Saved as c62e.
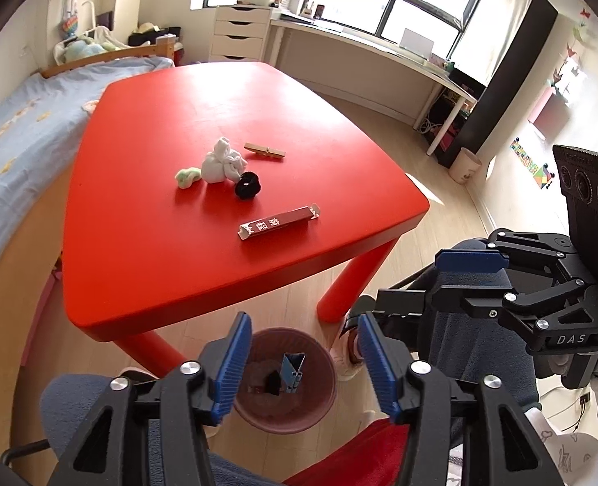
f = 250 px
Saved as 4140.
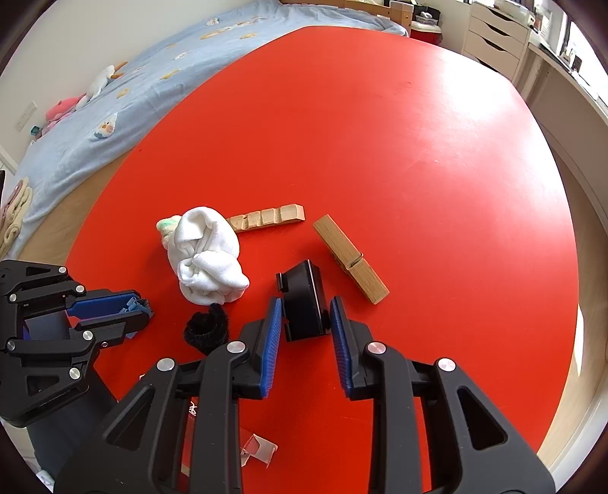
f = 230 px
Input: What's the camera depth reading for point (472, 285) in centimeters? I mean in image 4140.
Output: about 12.4 cm
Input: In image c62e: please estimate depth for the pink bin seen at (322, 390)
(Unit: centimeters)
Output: about 45.7 cm
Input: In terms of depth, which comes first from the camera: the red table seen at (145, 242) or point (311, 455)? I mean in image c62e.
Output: the red table seen at (145, 242)
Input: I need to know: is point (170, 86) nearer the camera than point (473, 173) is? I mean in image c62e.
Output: yes
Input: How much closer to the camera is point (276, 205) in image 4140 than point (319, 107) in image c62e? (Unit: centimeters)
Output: 34.5 cm
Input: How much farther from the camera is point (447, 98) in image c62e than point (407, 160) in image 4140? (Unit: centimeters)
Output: 142.1 cm
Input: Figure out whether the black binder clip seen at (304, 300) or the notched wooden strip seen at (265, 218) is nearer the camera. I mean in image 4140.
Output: the black binder clip
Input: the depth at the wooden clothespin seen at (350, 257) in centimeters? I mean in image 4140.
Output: about 13.2 cm
